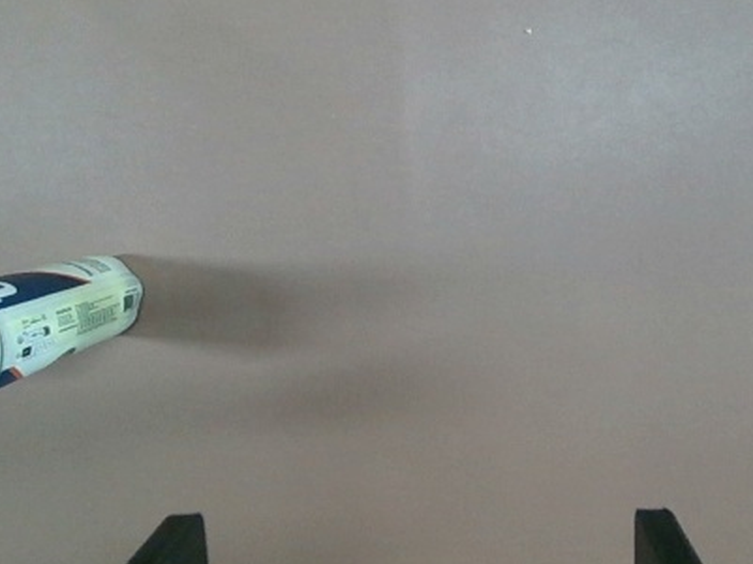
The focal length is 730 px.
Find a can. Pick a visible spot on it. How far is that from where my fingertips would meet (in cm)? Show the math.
Where the fingertips would meet: at (422, 523), depth ≈ 16.4 cm
Can: at (12, 331), depth ≈ 46.0 cm
Ahead = object depth - fingertip depth = 46.0 - 16.4 = 29.6 cm
Right of the fingertips ≈ -28.2 cm
Down from the fingertips ≈ -1.3 cm
Total distance = sqrt(ahead^2 + right^2 + down^2) = sqrt(29.6^2 + (-28.2)^2 + (-1.3)^2) = 40.9 cm
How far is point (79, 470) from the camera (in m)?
0.668
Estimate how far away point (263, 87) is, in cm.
62.2
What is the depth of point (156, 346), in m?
0.652
